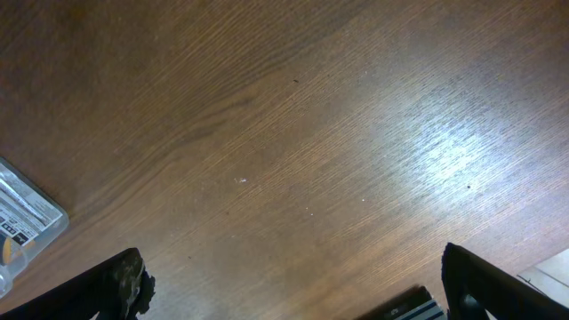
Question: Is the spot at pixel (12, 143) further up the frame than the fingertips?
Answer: yes

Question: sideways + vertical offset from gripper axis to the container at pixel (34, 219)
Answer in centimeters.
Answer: left: 24.3 / down: 9.8

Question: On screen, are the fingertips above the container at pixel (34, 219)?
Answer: no

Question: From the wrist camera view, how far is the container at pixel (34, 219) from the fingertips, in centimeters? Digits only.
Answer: 30.5

